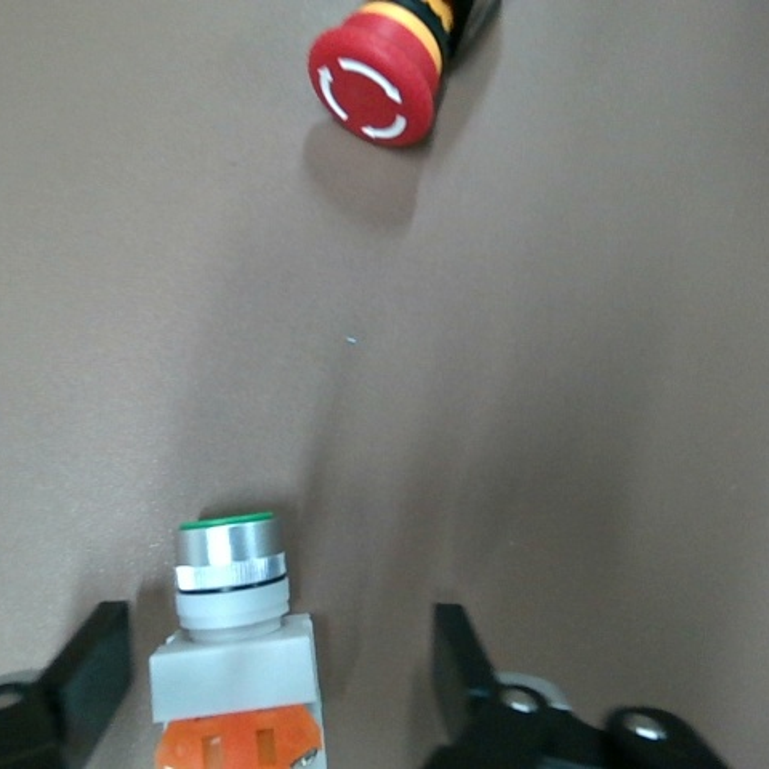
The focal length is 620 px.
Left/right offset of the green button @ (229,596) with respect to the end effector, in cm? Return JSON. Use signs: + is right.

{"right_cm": -1.1}

